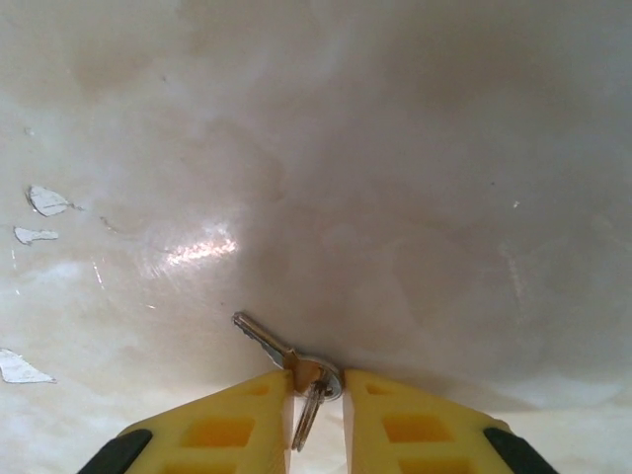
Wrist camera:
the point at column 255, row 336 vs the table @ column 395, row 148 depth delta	22 mm
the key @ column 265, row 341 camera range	86 mm
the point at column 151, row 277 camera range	83 mm
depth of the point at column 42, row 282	88 mm
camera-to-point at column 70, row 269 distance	85 mm
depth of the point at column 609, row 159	60 mm
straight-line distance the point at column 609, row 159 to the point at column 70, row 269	105 mm
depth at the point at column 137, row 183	73 mm
